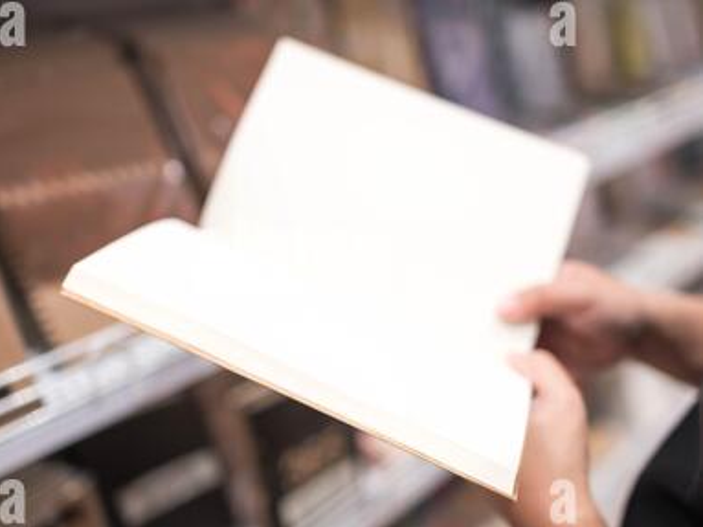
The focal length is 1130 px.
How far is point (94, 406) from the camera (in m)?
0.639
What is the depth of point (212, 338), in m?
0.501
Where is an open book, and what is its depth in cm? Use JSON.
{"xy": [362, 261], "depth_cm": 59.2}
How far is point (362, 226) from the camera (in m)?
0.597
